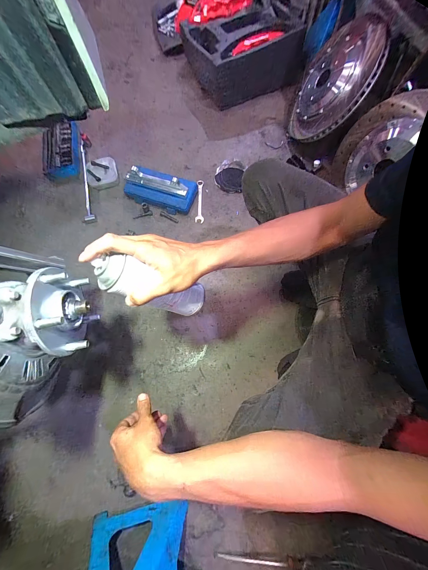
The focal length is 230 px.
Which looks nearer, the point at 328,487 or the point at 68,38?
the point at 328,487

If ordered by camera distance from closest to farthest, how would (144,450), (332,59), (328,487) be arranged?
1. (328,487)
2. (144,450)
3. (332,59)

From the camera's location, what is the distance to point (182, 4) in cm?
111.5

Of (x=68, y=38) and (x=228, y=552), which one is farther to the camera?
(x=228, y=552)

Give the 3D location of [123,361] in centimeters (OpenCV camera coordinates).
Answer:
(-30.7, 25.7, 77.3)

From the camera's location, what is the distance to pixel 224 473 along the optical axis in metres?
0.29

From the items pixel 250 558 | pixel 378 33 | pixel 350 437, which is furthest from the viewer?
pixel 378 33

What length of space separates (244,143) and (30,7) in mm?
783

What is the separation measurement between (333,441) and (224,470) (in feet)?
0.50

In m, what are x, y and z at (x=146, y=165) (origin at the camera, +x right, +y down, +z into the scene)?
(-0.286, -0.505, 0.967)

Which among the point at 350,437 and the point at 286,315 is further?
the point at 286,315

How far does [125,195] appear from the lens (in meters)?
0.89

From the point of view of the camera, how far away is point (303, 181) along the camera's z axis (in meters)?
0.50

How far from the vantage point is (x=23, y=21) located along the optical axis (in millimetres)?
343

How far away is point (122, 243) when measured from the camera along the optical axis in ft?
0.93

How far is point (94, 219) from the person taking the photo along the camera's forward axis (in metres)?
0.87

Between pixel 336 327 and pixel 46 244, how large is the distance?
1.00 metres

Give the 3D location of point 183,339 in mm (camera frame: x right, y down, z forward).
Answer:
(-98, 179, 746)

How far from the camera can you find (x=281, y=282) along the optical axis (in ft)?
2.52

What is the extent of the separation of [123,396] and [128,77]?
1.40 m

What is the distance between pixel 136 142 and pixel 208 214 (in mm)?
428

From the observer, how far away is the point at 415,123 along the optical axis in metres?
0.64

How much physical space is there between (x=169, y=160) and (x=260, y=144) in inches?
15.54
